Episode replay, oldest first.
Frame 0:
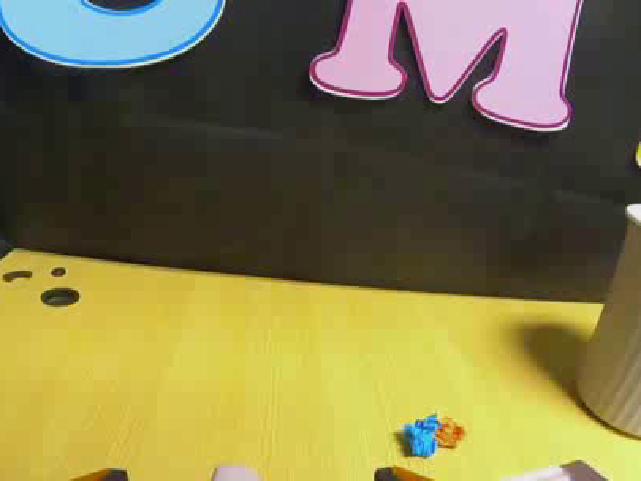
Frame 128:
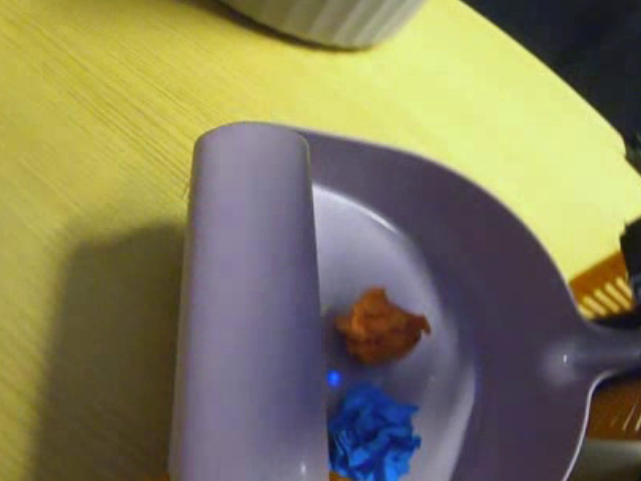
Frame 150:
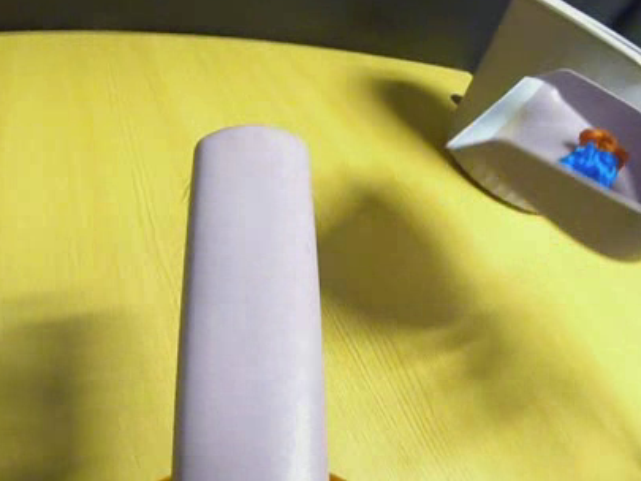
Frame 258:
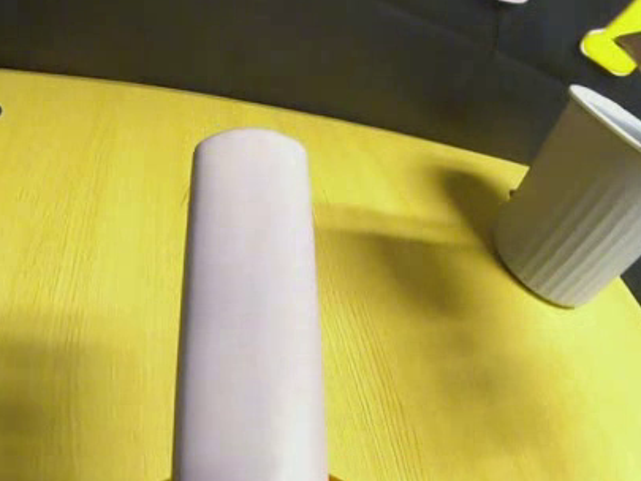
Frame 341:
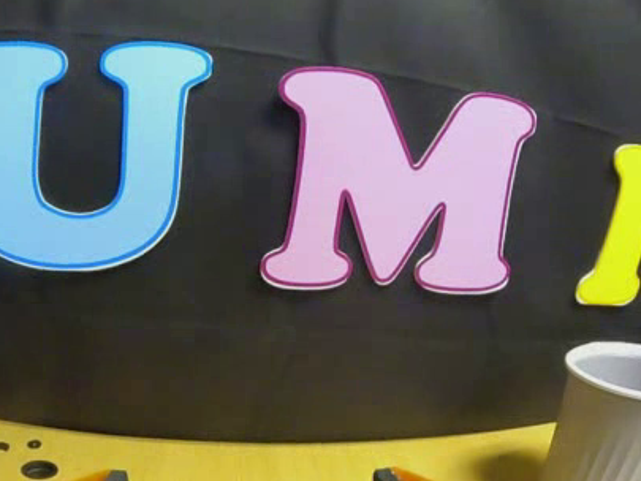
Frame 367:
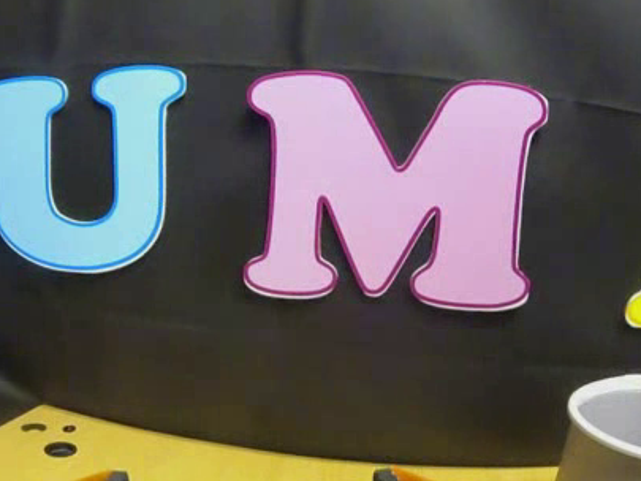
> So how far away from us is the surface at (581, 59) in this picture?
The depth is 487 millimetres.
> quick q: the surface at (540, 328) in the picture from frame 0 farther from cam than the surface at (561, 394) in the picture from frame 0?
yes
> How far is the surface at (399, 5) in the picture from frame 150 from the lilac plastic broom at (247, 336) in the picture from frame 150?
Estimated: 710 millimetres.
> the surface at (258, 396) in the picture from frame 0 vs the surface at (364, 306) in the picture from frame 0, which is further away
The more distant is the surface at (364, 306) in the picture from frame 0.
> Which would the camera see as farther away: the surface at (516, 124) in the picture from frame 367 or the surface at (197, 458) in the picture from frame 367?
The surface at (197, 458) in the picture from frame 367 is deeper.
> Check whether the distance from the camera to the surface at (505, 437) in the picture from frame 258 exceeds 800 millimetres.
no
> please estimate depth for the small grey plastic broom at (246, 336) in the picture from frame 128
Around 112 millimetres.
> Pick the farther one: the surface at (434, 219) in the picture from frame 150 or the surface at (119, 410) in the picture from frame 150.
The surface at (434, 219) in the picture from frame 150, it's more distant.
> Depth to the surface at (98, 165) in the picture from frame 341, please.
Roughly 529 millimetres.
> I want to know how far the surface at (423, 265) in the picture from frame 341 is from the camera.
Around 638 millimetres.
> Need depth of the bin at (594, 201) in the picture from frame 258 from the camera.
The camera is 525 millimetres from the bin at (594, 201) in the picture from frame 258.
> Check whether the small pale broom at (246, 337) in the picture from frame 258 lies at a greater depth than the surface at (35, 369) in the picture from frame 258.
no
